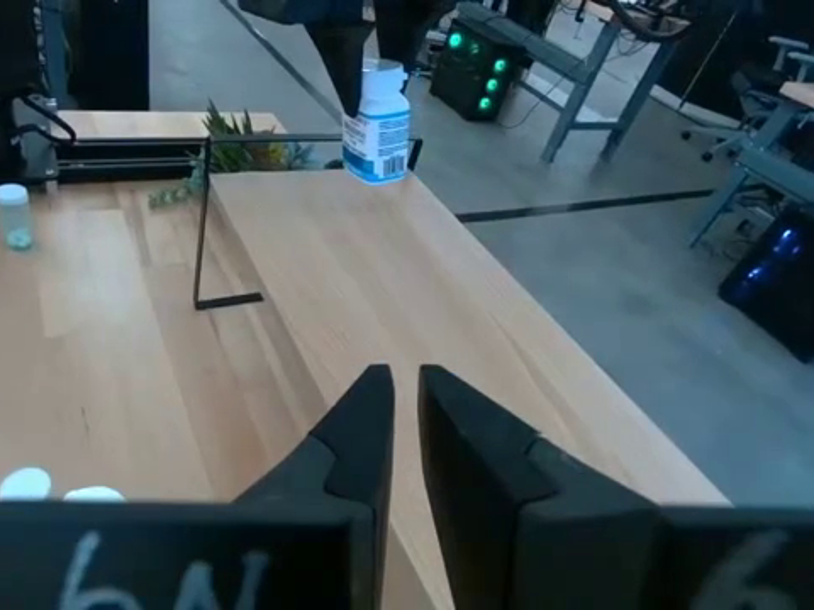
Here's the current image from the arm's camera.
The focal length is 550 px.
Operator: Along the hand's up/down axis, how far is the bottle located at (373, 129) from the gripper's pointing line? Measure in cm.
Robot: up: 3.2cm
